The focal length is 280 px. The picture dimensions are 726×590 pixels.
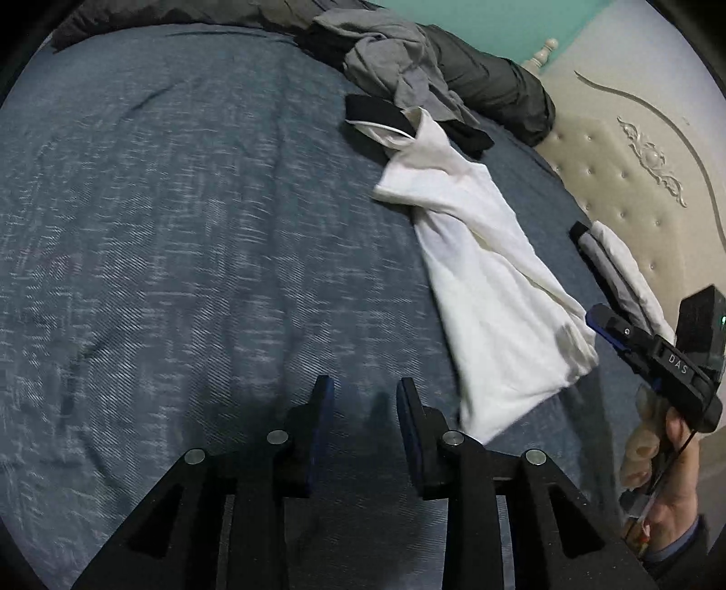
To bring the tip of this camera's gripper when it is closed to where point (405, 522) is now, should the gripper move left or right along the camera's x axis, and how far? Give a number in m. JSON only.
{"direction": "right", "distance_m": 0.023}

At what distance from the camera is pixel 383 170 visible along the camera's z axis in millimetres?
249

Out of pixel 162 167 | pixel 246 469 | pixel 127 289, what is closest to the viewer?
pixel 246 469

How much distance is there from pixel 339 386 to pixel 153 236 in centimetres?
13.3

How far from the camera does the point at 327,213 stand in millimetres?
189

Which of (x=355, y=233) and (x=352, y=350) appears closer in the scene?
(x=352, y=350)

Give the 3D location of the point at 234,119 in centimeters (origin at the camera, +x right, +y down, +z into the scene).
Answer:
(-11.6, -17.2, 19.1)

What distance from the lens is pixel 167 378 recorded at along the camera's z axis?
100 mm

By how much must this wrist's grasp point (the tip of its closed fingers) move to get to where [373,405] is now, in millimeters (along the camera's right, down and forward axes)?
(6, 17, 16)

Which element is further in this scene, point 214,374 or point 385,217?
point 385,217

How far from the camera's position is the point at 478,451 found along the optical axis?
0.065 meters

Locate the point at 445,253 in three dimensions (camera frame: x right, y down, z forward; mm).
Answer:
(63, -44, 207)

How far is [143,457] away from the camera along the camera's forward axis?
0.078m

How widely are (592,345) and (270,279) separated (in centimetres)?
33.8

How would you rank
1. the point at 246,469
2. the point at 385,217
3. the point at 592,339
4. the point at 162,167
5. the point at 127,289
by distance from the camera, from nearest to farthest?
1. the point at 246,469
2. the point at 127,289
3. the point at 162,167
4. the point at 385,217
5. the point at 592,339

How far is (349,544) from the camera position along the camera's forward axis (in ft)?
0.337

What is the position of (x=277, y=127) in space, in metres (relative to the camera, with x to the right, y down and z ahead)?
(-0.079, -0.168, 0.211)

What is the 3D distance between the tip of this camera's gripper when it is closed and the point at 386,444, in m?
0.040

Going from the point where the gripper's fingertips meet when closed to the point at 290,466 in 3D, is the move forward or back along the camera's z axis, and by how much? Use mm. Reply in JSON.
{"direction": "back", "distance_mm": 66}

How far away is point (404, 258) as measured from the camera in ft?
0.664

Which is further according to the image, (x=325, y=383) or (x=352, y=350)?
(x=352, y=350)

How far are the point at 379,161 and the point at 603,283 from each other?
0.563 meters

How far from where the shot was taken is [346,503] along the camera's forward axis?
115 millimetres

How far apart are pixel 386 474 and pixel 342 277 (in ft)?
0.385

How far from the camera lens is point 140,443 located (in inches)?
3.17

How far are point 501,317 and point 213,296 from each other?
0.661 ft

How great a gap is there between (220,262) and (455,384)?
0.164m
